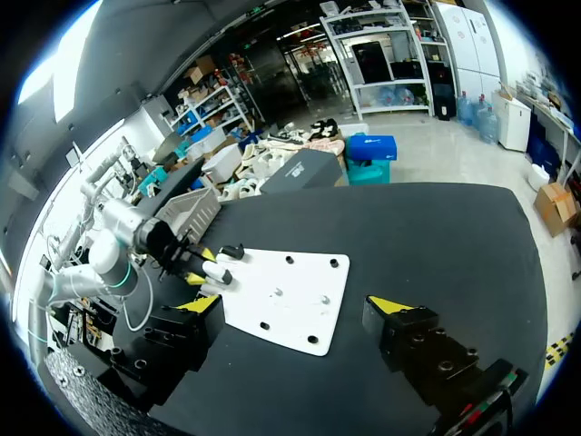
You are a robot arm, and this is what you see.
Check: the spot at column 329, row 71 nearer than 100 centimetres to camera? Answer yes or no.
no
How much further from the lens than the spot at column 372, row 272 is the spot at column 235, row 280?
8.8 centimetres
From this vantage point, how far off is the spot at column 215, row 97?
297.7 centimetres
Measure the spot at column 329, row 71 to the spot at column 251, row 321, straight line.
426.8 centimetres
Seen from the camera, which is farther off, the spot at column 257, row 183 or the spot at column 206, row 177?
the spot at column 206, row 177
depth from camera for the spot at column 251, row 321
28.3 centimetres
